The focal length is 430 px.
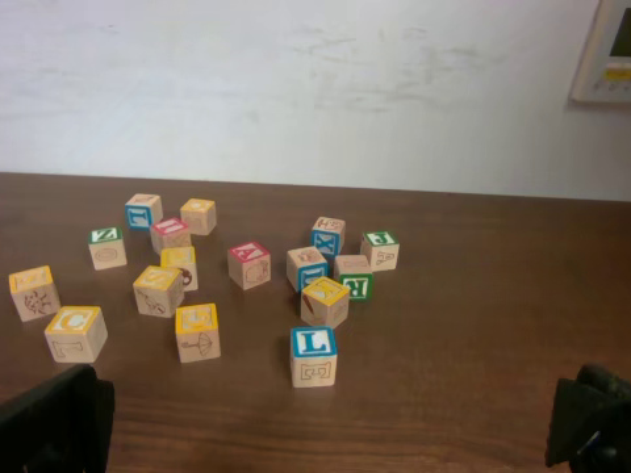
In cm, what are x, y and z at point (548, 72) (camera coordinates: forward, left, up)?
(55.6, -30.5, 21.4)

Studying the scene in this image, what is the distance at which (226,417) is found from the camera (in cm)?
28.6

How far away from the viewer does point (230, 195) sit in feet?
1.97

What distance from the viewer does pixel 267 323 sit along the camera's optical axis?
0.37 meters

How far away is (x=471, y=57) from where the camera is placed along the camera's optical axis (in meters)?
0.55

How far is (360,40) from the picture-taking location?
538 mm

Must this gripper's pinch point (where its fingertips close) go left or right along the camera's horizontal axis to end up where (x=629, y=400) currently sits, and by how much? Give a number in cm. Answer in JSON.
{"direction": "right", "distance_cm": 5.6}

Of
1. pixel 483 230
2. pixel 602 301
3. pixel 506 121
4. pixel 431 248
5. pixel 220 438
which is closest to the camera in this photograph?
pixel 220 438

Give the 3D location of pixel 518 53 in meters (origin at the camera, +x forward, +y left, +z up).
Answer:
(0.544, -0.260, 0.235)

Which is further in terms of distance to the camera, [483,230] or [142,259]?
[483,230]

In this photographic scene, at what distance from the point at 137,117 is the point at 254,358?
0.42 metres

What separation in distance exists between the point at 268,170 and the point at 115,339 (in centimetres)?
35.2

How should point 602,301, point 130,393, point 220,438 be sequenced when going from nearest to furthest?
point 220,438
point 130,393
point 602,301

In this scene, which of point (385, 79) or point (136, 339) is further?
point (385, 79)

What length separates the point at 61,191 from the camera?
589 mm

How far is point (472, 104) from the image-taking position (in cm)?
57.7

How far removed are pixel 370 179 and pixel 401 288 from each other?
0.826 feet

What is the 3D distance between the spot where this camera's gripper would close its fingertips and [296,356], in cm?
20.6

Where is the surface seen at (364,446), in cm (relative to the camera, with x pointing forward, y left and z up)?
(27.2, -3.1, -13.4)

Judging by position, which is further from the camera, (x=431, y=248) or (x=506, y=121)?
(x=506, y=121)

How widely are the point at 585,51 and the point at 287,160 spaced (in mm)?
412

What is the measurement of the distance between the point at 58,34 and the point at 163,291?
40.9 cm

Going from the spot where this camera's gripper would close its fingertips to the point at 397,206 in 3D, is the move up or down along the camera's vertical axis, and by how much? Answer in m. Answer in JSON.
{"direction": "up", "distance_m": 0.075}

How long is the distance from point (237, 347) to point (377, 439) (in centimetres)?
13.0

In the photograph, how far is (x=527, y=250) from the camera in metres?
0.50

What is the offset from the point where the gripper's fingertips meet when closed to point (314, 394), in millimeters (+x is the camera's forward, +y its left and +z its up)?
(211, -1, -79)

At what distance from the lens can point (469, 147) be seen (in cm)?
60.9
